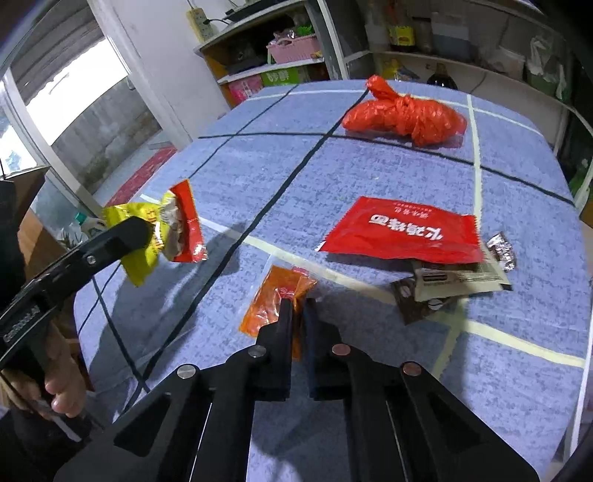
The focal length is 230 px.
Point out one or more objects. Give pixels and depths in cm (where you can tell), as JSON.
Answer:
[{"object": "flat red packet", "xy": [404, 233], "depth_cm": 12.4}, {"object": "knotted red plastic bag", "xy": [404, 116], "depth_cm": 16.8}, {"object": "orange sachet", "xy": [274, 297]}]

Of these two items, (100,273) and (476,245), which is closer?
(476,245)

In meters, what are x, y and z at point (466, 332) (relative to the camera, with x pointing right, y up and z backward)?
(0.096, -0.047, -0.096)

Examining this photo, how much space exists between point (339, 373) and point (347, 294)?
0.226ft

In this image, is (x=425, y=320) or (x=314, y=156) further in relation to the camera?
(x=314, y=156)

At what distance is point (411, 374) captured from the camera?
60mm

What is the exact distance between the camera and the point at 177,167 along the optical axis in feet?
1.06

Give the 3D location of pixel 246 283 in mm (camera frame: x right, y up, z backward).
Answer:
(-35, -25, -159)

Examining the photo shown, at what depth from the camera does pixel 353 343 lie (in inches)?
4.57

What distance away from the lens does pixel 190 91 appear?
2.928 feet

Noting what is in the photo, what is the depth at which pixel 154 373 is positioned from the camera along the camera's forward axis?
5.35 inches

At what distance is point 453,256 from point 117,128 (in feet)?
13.16

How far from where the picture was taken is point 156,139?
2.30m

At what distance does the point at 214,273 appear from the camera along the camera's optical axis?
0.17 m

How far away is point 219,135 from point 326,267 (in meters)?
0.32

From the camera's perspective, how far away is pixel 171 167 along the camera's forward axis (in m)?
0.34

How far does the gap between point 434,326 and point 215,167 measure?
11.42 inches
